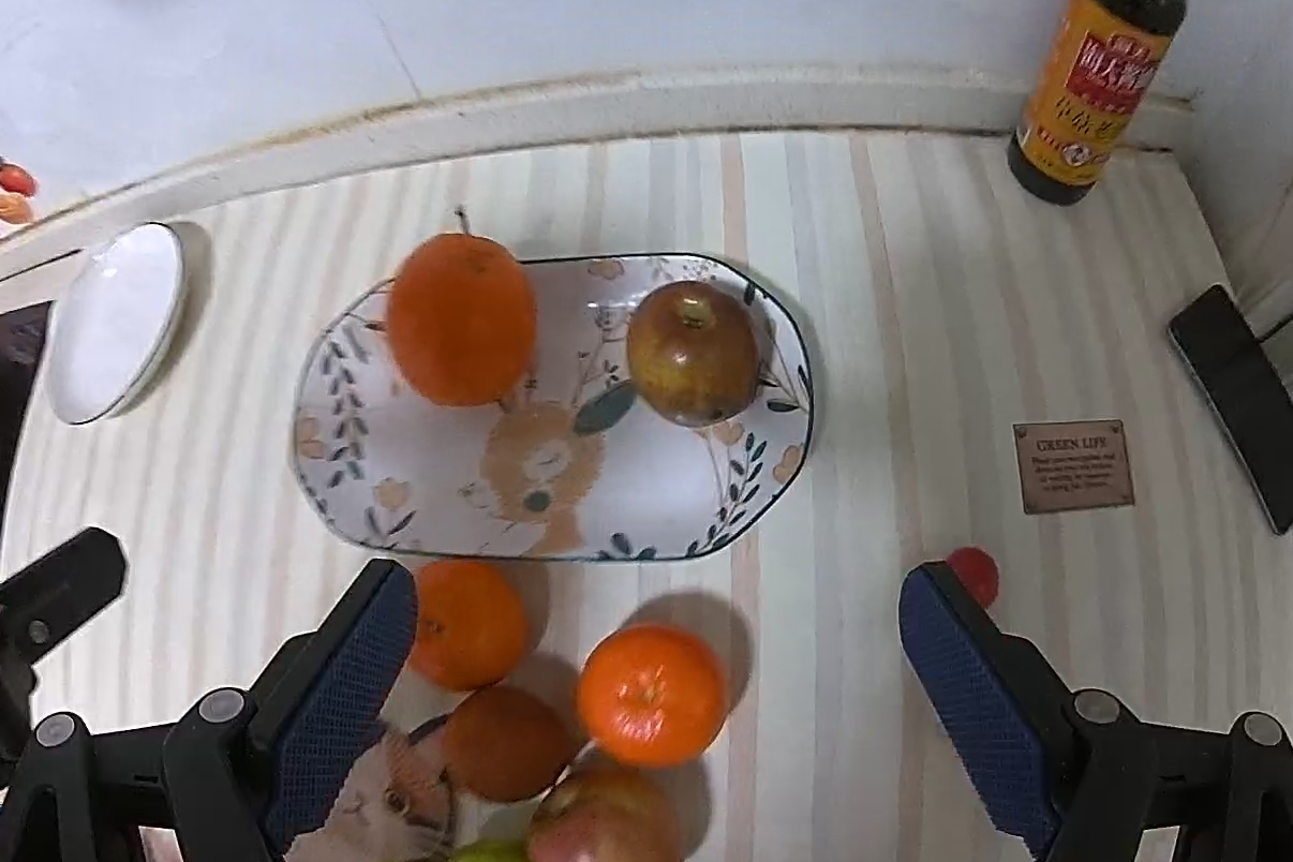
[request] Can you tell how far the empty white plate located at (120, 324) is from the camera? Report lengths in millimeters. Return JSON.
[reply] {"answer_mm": 410}
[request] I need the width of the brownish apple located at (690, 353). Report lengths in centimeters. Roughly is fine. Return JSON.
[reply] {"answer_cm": 6}
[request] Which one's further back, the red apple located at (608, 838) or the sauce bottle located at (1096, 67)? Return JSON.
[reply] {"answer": "sauce bottle"}
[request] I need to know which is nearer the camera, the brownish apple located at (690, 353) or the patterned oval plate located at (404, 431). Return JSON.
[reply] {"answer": "brownish apple"}
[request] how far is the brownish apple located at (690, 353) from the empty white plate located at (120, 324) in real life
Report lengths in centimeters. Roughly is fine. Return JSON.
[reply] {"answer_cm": 47}
